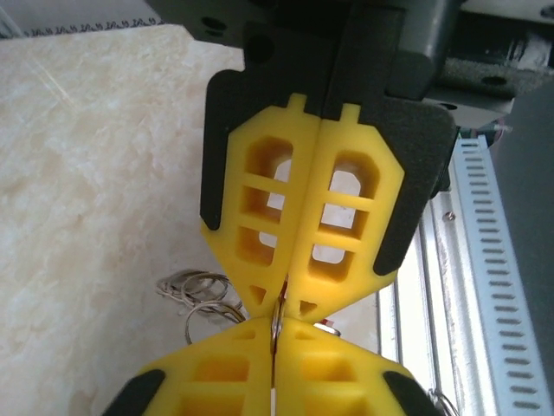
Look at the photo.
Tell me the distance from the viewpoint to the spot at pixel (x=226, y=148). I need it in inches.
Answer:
About 3.2 inches
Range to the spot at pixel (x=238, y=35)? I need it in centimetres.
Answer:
About 9.1 centimetres
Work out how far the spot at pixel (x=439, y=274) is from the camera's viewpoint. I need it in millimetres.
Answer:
About 328 millimetres
